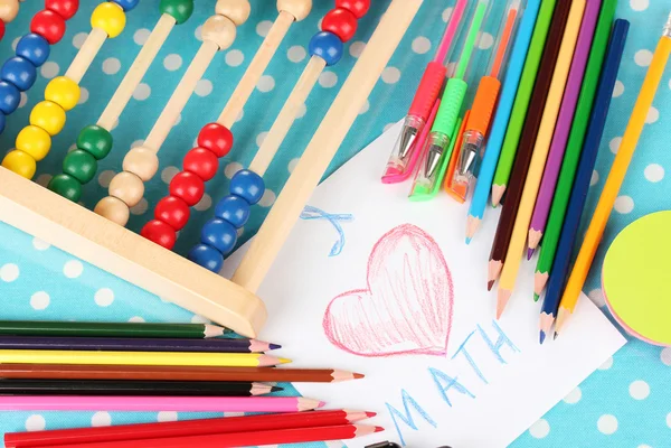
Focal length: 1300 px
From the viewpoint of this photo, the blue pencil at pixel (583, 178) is 67 cm away.
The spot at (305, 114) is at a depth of 71 cm.
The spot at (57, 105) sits 68 cm from the camera.
